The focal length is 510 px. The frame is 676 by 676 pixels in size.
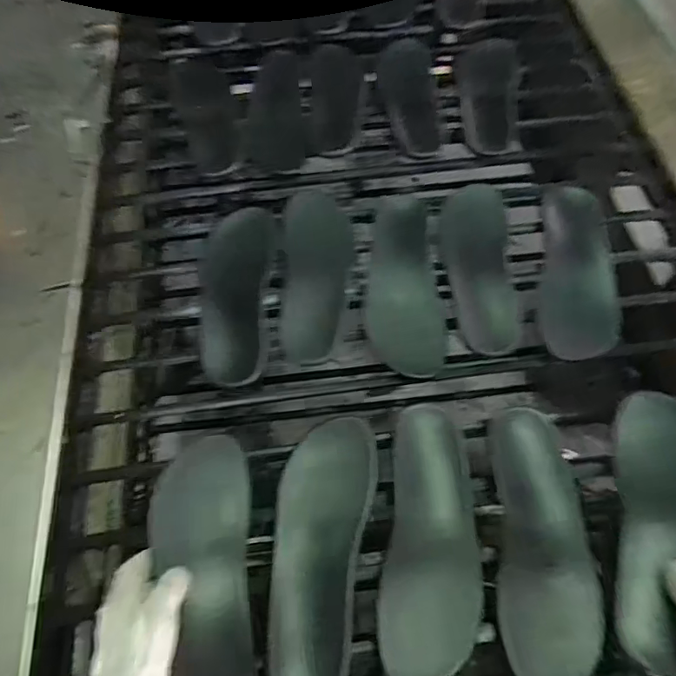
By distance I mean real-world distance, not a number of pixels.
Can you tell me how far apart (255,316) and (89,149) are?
1.300 feet

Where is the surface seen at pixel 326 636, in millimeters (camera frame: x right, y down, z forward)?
(-10, 262, 452)

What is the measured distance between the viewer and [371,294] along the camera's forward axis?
2.057ft

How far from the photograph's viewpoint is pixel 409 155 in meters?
0.766

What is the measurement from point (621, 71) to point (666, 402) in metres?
0.540

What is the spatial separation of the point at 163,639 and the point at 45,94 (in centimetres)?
82.1

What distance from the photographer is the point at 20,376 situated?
0.582 m

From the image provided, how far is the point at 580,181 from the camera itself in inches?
36.18

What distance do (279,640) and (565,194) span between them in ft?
1.999

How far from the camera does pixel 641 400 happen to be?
0.542 metres

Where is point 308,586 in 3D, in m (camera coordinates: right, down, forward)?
(-0.026, 0.223, 0.462)

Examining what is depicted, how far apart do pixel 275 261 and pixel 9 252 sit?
340mm

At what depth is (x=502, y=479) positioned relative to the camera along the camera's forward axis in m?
0.521

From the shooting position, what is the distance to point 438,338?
606mm

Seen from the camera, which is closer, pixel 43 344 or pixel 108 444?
pixel 43 344

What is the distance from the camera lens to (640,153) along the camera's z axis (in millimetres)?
747

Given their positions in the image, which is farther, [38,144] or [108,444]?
[108,444]

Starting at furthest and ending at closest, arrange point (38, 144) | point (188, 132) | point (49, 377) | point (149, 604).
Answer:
point (188, 132)
point (38, 144)
point (49, 377)
point (149, 604)

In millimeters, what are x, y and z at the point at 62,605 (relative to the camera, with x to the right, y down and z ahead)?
(-286, 277, 533)

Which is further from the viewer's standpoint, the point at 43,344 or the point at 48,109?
the point at 48,109

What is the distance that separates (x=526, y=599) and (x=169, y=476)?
36.1cm

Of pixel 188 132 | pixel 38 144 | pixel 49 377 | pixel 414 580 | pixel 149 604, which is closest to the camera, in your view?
pixel 149 604

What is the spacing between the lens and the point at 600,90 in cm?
81.9
